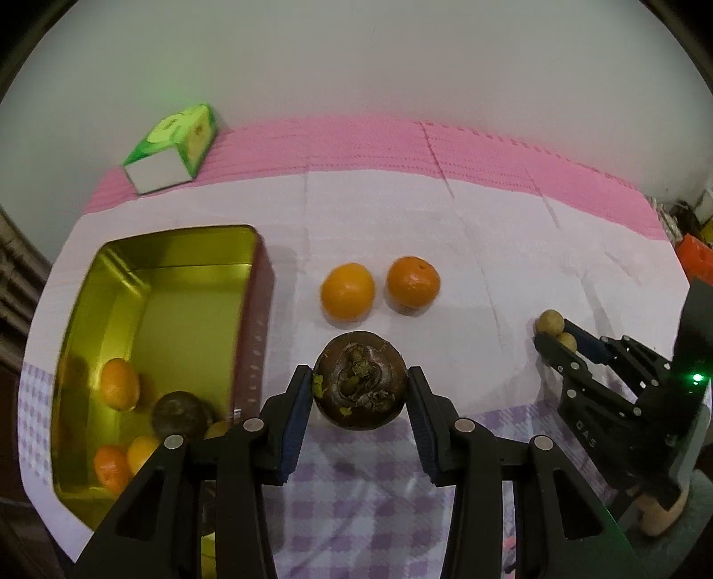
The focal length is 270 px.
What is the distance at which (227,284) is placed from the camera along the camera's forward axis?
20.4 centimetres

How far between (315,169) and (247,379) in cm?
23.5

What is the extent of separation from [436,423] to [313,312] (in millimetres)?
137

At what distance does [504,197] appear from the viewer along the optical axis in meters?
0.277

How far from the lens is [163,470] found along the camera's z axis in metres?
0.049

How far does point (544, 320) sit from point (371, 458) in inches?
6.66

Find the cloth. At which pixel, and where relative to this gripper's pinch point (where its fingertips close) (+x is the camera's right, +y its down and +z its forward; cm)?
(490, 250), offset (12.6, -8.3, 10.4)

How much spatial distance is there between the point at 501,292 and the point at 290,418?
20.1 centimetres

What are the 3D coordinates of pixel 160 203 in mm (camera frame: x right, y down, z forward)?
(-241, -119, 256)

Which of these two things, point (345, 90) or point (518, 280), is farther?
point (345, 90)

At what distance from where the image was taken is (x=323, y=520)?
0.420ft

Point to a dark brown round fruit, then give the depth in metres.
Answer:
(360, 385), 0.100 metres

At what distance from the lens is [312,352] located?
182 mm

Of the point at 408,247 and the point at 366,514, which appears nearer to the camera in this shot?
the point at 366,514

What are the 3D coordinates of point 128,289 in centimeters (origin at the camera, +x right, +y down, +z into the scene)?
(-22.1, -1.1, 19.6)

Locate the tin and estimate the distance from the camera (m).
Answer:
(254,312), 0.156 m

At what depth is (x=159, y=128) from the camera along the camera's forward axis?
241mm

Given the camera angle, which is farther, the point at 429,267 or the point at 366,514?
the point at 429,267

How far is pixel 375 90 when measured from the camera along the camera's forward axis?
302mm

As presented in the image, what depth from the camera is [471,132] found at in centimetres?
34.5
